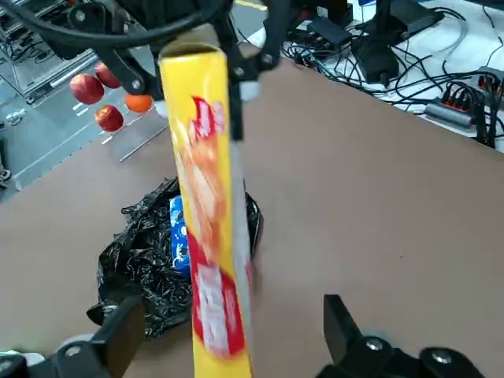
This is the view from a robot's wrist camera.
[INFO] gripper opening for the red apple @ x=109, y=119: 6.6 cm.
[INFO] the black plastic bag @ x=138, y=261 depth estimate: 66.4 cm.
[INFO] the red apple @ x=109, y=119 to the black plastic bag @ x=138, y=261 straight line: 41.9 cm.
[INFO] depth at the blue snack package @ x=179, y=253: 57.7 cm.
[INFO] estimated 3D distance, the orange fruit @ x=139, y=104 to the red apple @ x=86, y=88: 13.9 cm.
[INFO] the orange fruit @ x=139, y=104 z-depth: 86.0 cm.
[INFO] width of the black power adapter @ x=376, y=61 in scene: 9.1 cm.
